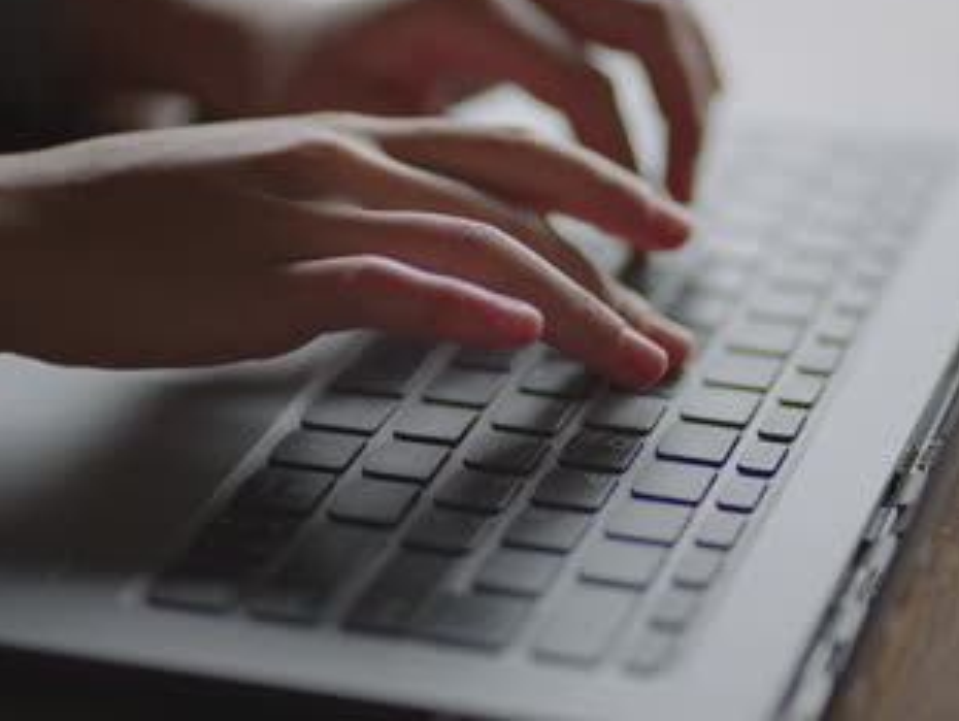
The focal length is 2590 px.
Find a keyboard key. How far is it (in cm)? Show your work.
Location: (317, 570)
Opposite edges: (255, 614), (375, 530)
Size in the image = √((375 - 255)² + (614 - 530)²) = 146 px
Physical size ≈ 2.9 cm
Depth = focal length × physical size / size in the image = 2590 × 2.9 / 146 = 51.4 cm
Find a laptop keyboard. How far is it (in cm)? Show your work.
Location: (570, 447)
Opposite edges: (168, 608), (948, 174)
Size in the image = √((948 - 168)² + (608 - 174)²) = 893 px
Physical size ≈ 19.2 cm
Depth = focal length × physical size / size in the image = 2590 × 19.2 / 893 = 55.7 cm
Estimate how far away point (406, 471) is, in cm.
55.3
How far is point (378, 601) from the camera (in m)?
0.51
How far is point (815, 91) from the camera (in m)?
0.83
